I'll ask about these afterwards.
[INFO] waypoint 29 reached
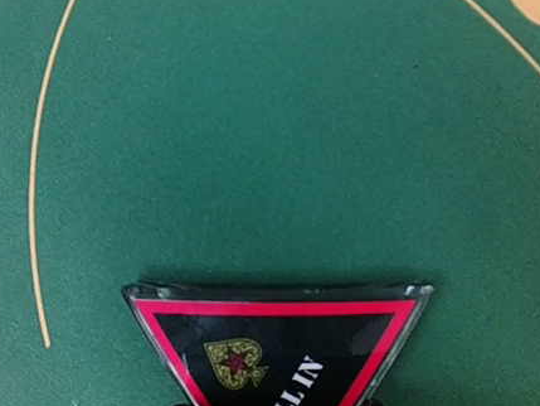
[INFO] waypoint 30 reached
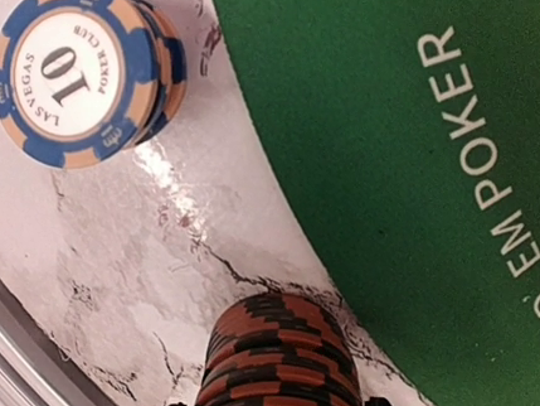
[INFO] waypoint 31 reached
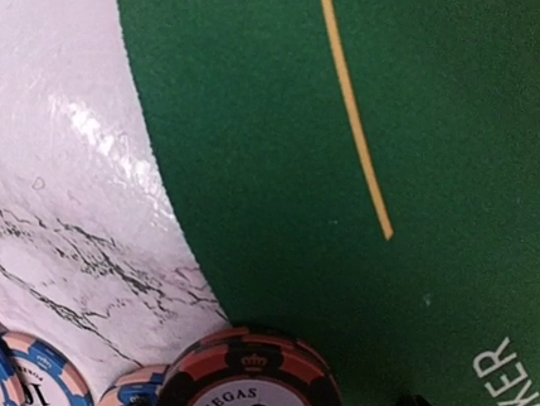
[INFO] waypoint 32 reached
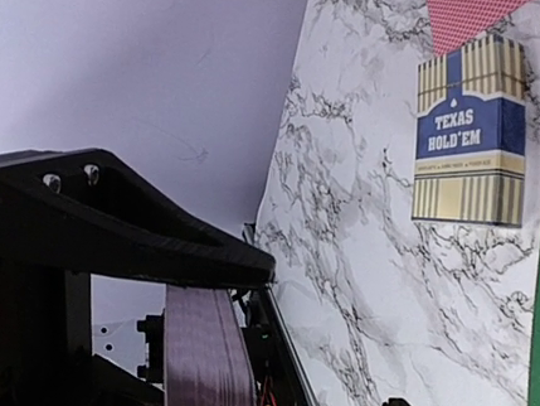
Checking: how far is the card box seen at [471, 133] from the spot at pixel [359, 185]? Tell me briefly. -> roughly 14.7 cm
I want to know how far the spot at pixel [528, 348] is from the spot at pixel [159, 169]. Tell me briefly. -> Somewhere around 51.3 cm.
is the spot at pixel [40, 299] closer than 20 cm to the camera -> yes
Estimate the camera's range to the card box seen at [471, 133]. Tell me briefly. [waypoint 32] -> That's 18.9 cm.
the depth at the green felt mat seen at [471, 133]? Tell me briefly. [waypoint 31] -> Around 7.4 cm.
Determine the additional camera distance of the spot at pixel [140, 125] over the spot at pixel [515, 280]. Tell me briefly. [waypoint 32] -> Depth difference is 37.2 cm.
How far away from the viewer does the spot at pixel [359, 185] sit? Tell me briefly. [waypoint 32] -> About 33.3 cm.
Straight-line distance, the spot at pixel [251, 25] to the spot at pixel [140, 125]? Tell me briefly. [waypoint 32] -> Straight line: 19.3 cm.
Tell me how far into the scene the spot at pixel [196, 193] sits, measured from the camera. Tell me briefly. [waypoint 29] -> Roughly 10.1 cm.
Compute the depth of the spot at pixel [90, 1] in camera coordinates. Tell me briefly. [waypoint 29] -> The camera is 10.6 cm from the spot at pixel [90, 1].
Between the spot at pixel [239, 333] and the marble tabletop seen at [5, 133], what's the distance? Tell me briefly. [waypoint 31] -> I'd say 6.8 cm.
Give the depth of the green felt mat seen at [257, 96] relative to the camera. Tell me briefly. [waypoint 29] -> Approximately 10.2 cm.
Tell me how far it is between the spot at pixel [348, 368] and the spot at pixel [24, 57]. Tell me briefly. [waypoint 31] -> I'd say 9.8 cm.
